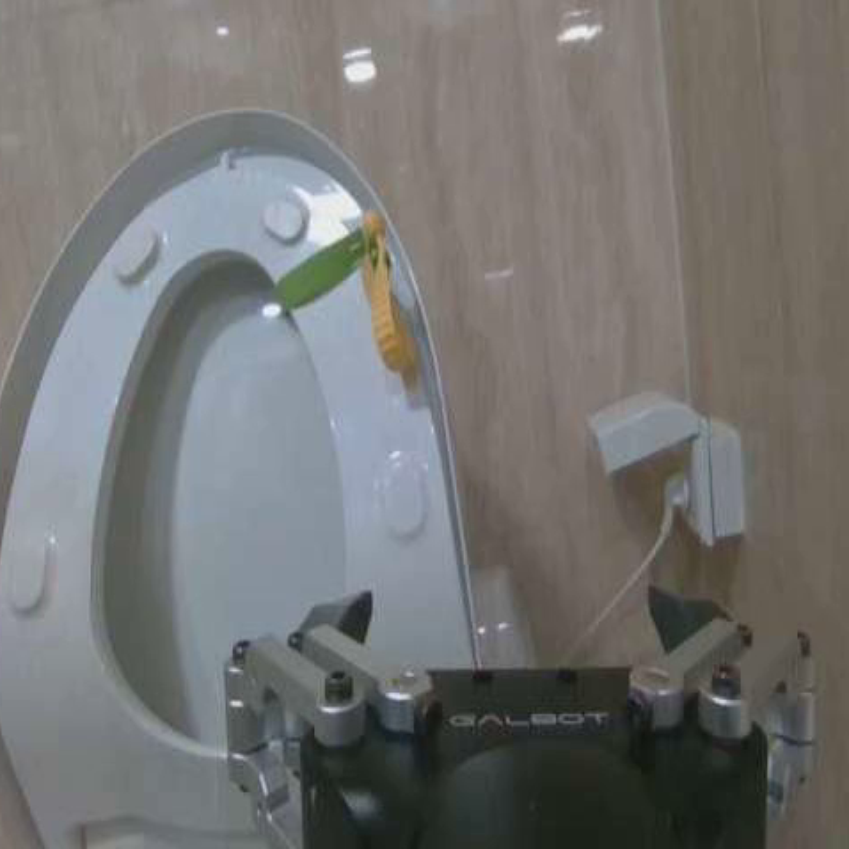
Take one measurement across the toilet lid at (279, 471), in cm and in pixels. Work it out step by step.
Actual size ≈ 36.3 cm
Endpoints: (5, 505), (447, 451)
Size in pixels = √((447 - 5)² + (505 - 451)²) = 445 px
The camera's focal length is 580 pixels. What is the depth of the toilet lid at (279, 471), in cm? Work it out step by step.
Depth = focal length × actual size / size in pixels = 580 × 36.3 / 445 = 47.3 cm
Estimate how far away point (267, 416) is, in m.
0.511
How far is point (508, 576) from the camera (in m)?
0.776
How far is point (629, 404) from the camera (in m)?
0.692
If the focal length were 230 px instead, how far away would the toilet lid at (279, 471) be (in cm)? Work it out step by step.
Depth = focal length × actual size / size in pixels = 230 × 36.3 / 445 = 18.8 cm
